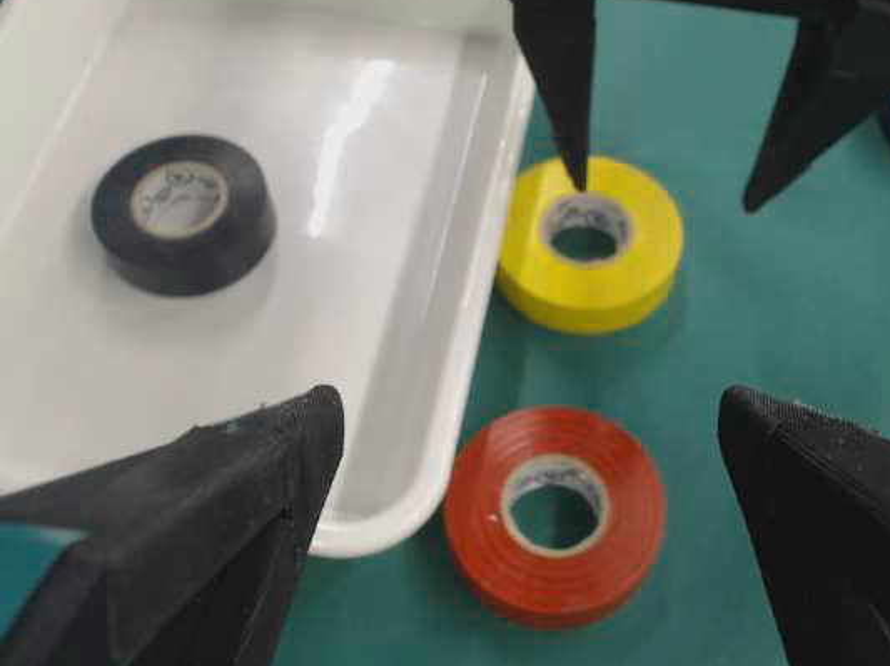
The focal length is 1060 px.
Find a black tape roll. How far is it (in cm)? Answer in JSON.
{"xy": [184, 211], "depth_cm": 42.1}
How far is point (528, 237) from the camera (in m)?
0.409
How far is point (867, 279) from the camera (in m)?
0.424
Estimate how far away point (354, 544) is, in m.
0.319
